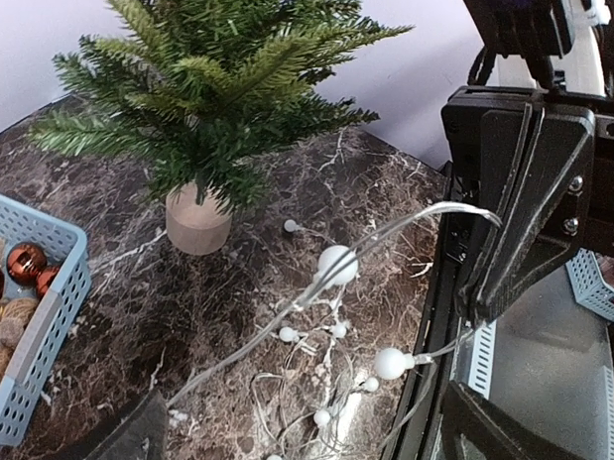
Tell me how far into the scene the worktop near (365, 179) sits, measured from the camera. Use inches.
The worktop near (365, 179) sits about 22.5 in away.

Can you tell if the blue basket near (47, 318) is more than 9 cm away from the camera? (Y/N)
Y.

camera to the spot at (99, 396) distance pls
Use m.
Maybe 0.245 m.

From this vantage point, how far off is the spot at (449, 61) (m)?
0.587 m.

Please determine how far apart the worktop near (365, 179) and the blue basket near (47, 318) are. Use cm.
Straight line: 49.9 cm.

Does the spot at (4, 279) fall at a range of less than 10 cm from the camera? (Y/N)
N.

